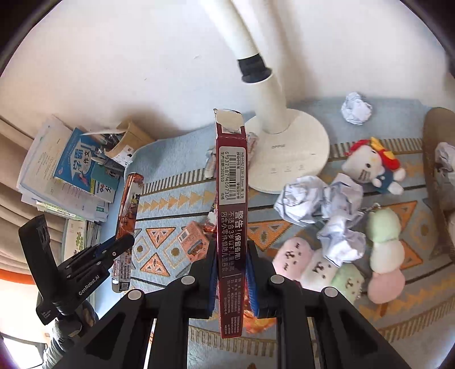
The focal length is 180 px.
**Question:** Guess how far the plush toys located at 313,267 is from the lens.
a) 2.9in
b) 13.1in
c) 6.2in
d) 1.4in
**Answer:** c) 6.2in

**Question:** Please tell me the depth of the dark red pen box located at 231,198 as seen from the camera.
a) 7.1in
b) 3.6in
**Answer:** b) 3.6in

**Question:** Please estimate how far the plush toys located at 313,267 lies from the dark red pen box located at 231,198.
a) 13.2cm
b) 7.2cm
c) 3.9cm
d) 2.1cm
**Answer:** a) 13.2cm

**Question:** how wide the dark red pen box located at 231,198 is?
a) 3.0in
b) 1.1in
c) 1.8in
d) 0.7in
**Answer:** d) 0.7in

